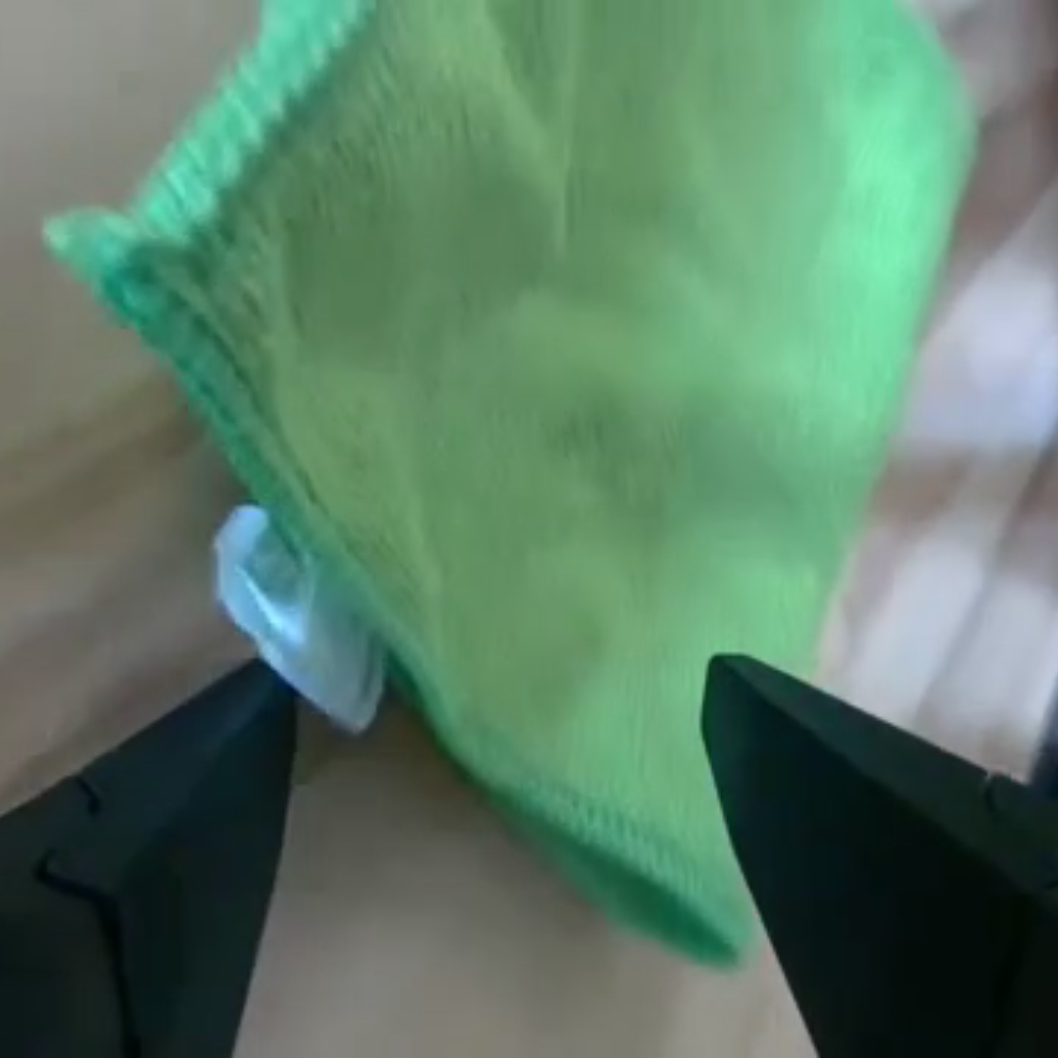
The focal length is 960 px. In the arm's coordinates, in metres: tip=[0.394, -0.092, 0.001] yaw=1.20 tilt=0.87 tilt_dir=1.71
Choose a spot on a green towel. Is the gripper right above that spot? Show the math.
Green towel: pixel (518, 260)
Spot straight below the gripper: (446, 695)
Offset right in the image ≈ 0.016 m
Offset up in the image ≈ 0.058 m
Image right, in the arm's axes = (cos(yaw), sin(yaw)) = (cos(1.20), sin(1.20)) = (0.362, 0.932)
Image up, in the arm's axes = (-sin(yaw), cos(yaw)) = (-0.932, 0.362)
Move = offset right × image right + offset up × image up = 0.016 × (0.362, 0.932) + 0.058 × (-0.932, 0.362) = (-0.048, 0.036) m
Target = tip + move = (0.394, -0.092) + (-0.048, 0.036) = (0.346, -0.056) m
Distance to move = √((-0.048)² + 0.036²) = 0.060 m
Lined up (within 0.02 m)? 0.060 ≥ 0.02, so no
